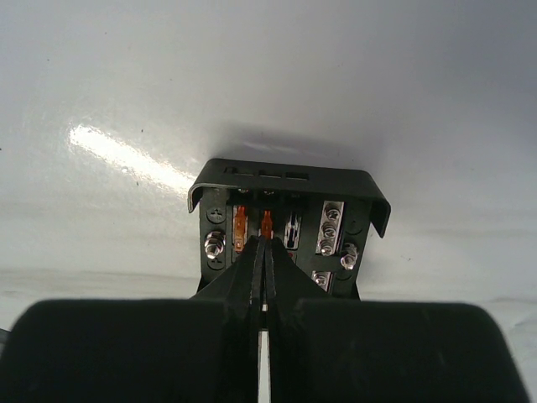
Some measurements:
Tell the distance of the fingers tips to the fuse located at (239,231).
0.4 inches.
